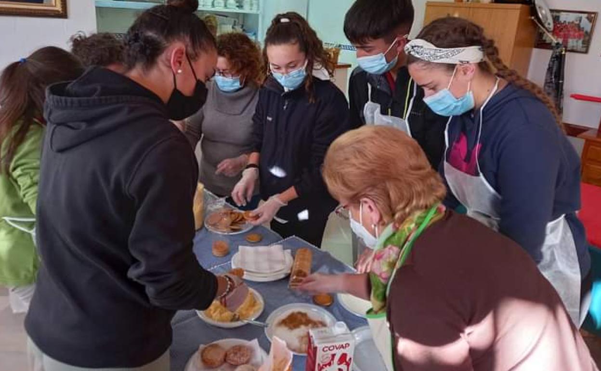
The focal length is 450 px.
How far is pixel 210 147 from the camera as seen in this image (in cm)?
221

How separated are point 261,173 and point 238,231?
1.23 feet

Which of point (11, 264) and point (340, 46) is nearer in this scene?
point (11, 264)

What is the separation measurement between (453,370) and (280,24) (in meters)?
1.41

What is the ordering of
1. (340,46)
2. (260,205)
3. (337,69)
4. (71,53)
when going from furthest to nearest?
(340,46) > (337,69) > (260,205) > (71,53)

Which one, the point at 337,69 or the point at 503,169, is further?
the point at 337,69

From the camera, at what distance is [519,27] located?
143 inches

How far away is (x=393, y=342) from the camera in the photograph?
848 mm

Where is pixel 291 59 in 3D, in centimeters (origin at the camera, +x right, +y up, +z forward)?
(-4, 49, 175)

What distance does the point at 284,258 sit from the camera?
1.50 m

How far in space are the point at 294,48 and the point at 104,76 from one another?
1.00 m

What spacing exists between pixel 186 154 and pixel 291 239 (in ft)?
3.03

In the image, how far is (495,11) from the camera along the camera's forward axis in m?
3.66

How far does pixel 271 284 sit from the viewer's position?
1.42 metres

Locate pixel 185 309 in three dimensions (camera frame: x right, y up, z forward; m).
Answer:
(-0.24, -0.26, 0.95)

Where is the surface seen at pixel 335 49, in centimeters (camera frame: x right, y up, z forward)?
(30, 118, 392)

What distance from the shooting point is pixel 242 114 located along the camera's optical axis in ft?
6.99

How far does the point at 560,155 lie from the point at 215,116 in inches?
58.4

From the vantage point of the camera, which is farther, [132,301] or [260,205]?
[260,205]

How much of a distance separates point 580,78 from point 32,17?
159 inches

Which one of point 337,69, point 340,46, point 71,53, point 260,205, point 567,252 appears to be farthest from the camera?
point 340,46

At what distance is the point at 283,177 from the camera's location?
1938mm

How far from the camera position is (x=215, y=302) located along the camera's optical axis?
4.02 ft
